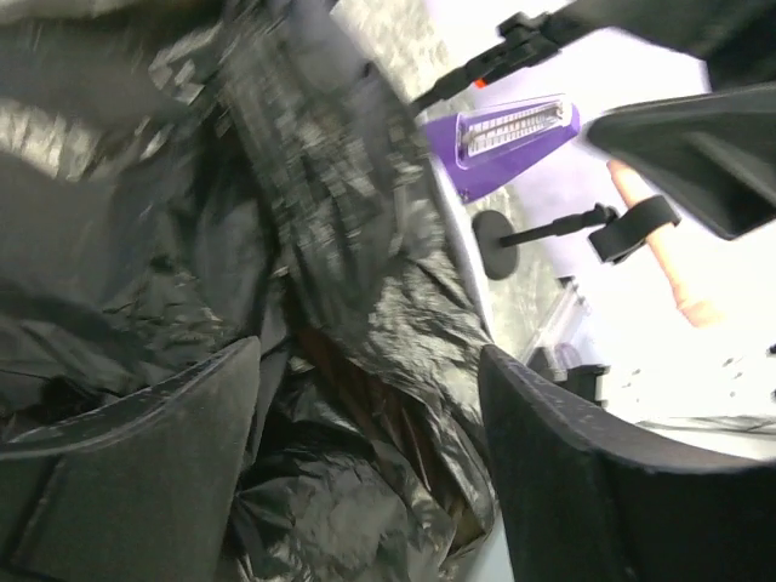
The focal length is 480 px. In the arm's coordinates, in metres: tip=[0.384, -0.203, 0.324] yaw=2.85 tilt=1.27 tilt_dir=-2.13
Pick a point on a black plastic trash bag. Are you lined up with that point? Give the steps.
Black plastic trash bag: at (216, 178)
Going straight down, the gripper lands at: (285, 366)
Offset right in the image ≈ -0.046 m
Offset up in the image ≈ 0.053 m
Image right, in the arm's axes = (cos(yaw), sin(yaw)) = (cos(2.85), sin(2.85)) = (-0.958, 0.287)
Image up, in the arm's axes = (-sin(yaw), cos(yaw)) = (-0.287, -0.958)
Move = offset right × image right + offset up × image up = -0.046 × (-0.958, 0.287) + 0.053 × (-0.287, -0.958) = (0.029, -0.064) m
Target = tip + move = (0.384, -0.203) + (0.029, -0.064) = (0.413, -0.267) m
Distance to move = √(0.029² + (-0.064)²) = 0.070 m
Lined up (within 0.02 m)? 0.070 ≥ 0.02, so no
